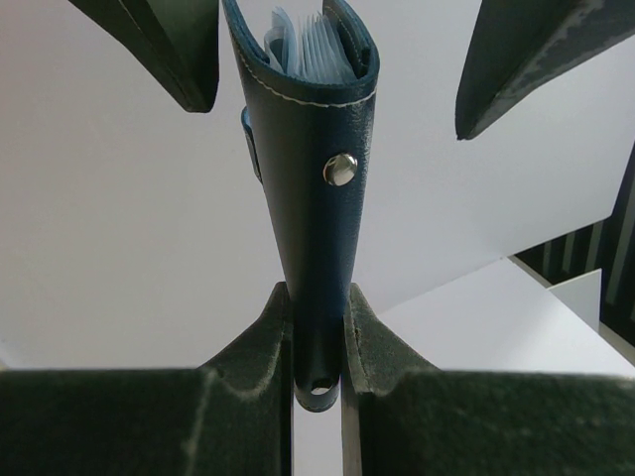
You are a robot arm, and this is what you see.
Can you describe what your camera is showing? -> My dark gripper fingers are around a dark blue, stitched card holder with a silver snap and clear plastic sleeves inside, in front of plain white surfaces, with dark vertical slats at the right.
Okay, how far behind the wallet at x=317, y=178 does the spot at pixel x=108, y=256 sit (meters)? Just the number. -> 0.574
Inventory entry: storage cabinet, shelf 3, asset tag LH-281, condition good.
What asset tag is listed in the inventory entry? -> LH-281
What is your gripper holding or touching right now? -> A dark blue card holder
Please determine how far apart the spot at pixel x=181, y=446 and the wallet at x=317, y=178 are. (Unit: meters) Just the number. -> 0.056
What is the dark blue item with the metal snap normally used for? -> Carrying cards
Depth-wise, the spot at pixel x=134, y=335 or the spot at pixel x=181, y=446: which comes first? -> spot at pixel x=181, y=446
